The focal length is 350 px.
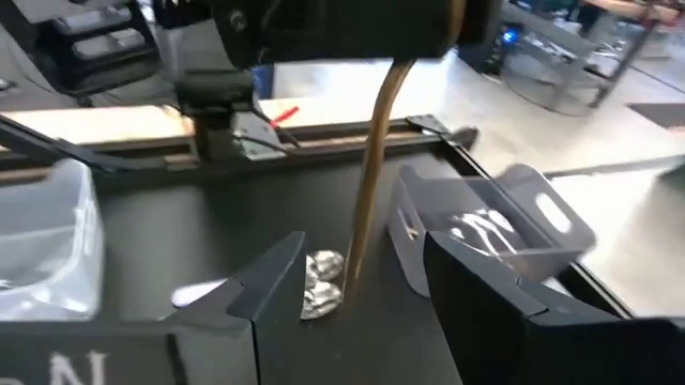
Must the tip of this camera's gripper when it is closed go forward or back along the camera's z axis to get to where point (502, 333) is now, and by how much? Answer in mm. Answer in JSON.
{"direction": "back", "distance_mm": 44}

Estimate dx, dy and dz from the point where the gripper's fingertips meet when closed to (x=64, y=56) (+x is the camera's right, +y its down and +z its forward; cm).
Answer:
(-10.5, -6.4, 0.9)

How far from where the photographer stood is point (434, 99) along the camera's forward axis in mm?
2646

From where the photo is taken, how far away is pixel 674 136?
111.03 inches

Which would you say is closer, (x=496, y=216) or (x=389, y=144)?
(x=496, y=216)

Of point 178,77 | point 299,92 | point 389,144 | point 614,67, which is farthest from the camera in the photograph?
point 614,67

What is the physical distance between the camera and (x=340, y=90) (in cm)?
249.8

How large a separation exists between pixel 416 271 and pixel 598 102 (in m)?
3.568

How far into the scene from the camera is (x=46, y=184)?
31.4 centimetres

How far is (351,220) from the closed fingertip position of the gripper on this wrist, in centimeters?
32.4

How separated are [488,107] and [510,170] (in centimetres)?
251.3

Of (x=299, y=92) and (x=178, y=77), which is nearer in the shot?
(x=178, y=77)

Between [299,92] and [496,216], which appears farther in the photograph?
[299,92]

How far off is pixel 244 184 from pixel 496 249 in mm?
328

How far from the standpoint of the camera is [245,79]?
38.2 cm

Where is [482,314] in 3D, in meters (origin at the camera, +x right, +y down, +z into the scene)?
(0.030, 0.026, 0.073)

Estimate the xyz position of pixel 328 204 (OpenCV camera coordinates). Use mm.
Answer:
(-16, 19, 447)

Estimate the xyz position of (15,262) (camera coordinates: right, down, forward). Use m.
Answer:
(-0.301, 0.068, 0.319)

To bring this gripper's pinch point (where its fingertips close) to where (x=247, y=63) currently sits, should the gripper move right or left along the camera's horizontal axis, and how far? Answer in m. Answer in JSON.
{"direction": "left", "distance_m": 0.041}

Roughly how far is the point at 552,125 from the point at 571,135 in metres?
0.146

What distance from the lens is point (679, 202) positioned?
2.130 meters

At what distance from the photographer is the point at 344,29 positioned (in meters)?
0.083

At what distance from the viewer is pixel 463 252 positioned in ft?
0.285

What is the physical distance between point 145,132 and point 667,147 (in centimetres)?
355.2

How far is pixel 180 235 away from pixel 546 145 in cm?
259.8

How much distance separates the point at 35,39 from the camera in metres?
0.110

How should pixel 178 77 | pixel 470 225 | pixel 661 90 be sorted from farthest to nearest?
1. pixel 661 90
2. pixel 470 225
3. pixel 178 77
